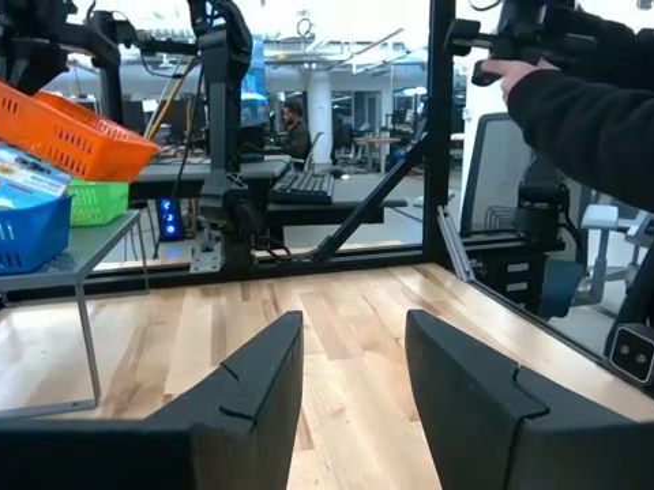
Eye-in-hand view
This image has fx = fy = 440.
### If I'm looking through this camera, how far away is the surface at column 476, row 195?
about 183.1 cm

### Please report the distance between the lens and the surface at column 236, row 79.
about 69.9 cm

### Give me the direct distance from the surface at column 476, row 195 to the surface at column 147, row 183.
about 129.6 cm

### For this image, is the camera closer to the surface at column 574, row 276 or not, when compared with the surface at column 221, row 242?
nope

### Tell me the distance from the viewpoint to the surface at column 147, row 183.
about 108.4 cm

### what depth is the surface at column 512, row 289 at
about 85.6 cm

